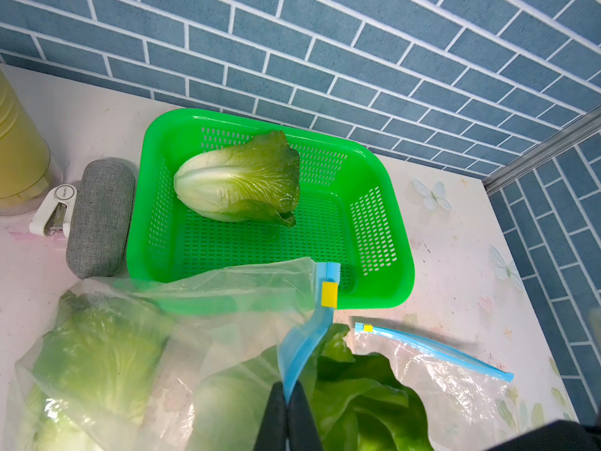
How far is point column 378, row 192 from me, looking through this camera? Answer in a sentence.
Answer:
The distance between the camera and point column 378, row 192 comes out to 422 millimeters.
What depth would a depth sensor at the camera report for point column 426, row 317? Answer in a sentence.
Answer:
The estimated depth of point column 426, row 317 from the camera is 482 millimeters.
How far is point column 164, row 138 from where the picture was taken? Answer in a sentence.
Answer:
The camera sees point column 164, row 138 at a depth of 326 millimeters.
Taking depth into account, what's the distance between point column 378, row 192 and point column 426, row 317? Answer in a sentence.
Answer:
The straight-line distance between point column 378, row 192 and point column 426, row 317 is 246 millimeters.
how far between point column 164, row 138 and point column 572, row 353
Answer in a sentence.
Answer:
The real-world distance between point column 164, row 138 and point column 572, row 353 is approximately 885 millimeters.
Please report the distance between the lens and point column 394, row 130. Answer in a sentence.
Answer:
The camera sees point column 394, row 130 at a depth of 578 millimeters.
